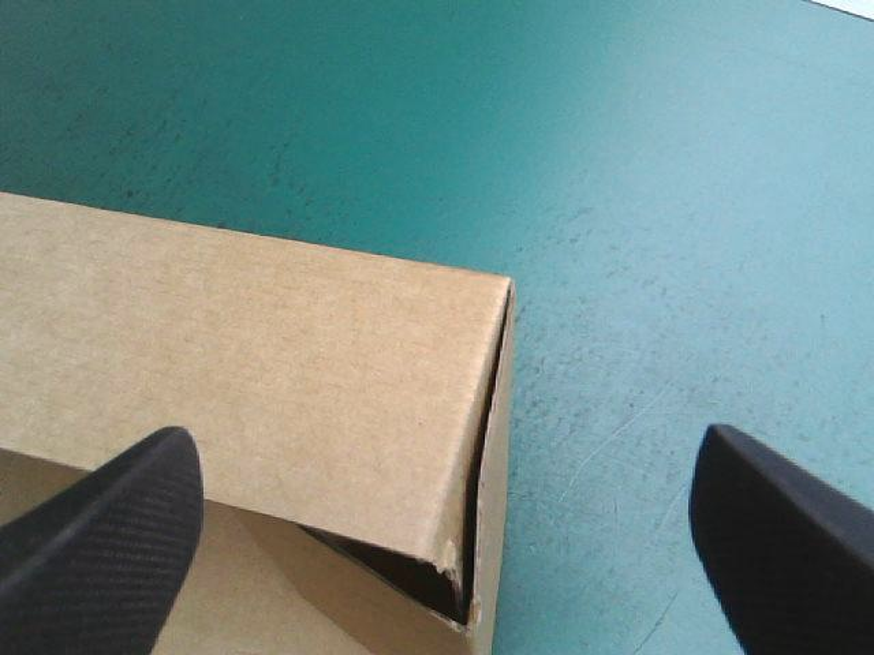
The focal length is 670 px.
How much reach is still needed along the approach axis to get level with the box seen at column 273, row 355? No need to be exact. 7 centimeters
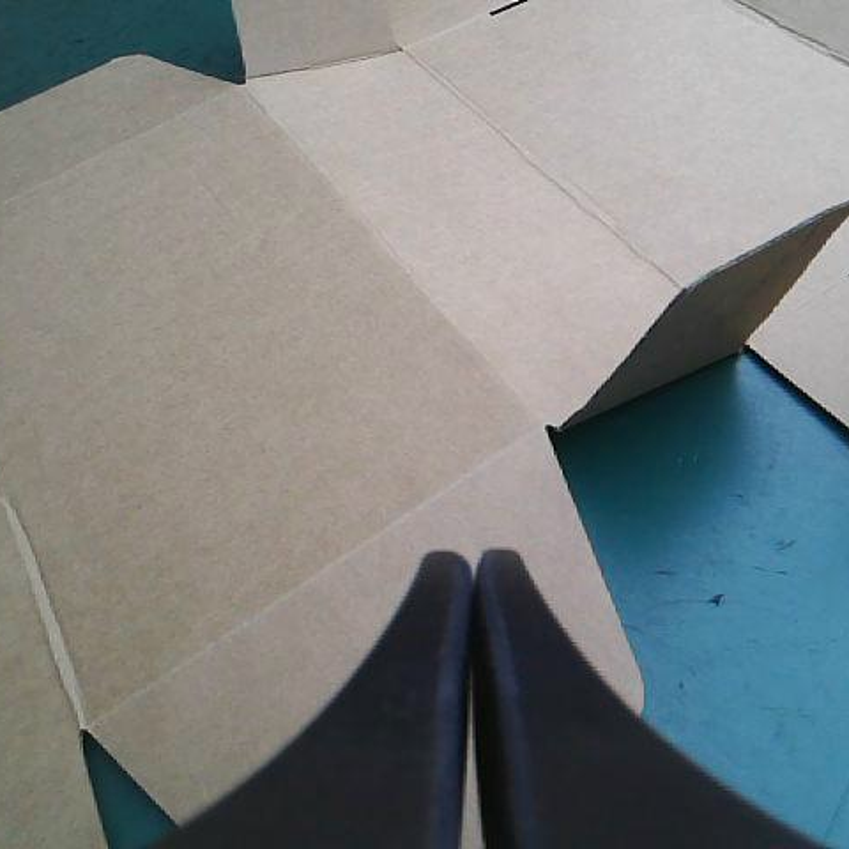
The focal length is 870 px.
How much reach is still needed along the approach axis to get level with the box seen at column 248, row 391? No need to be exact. 22 centimeters
